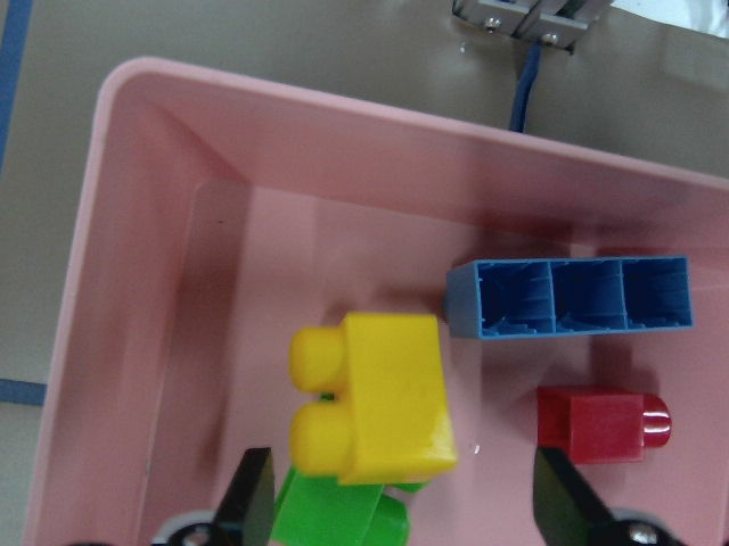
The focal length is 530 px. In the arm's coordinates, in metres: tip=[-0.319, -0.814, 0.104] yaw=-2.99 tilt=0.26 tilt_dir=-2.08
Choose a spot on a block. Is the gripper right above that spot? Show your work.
Block: at (383, 431)
Going straight down, the gripper lands at: (389, 441)
Offset right in the image ~ -0.002 m
Offset up in the image ~ 0.003 m
Image right, in the arm's axes = (cos(yaw), sin(yaw)) = (cos(-2.99), sin(-2.99)) = (-0.989, -0.151)
Image up, in the arm's axes = (-sin(yaw), cos(yaw)) = (0.151, -0.989)
Move = offset right * image right + offset up * image up = -0.002 * (-0.989, -0.151) + 0.003 * (0.151, -0.989) = (0.002, -0.003) m
New position = tip + move = (-0.319, -0.814) + (0.002, -0.003) = (-0.317, -0.817) m
Length of the move = sqrt(0.002**2 + (-0.003)**2) = 0.004 m
Lined up (within 0.02 m)? 0.004 < 0.02, so yes
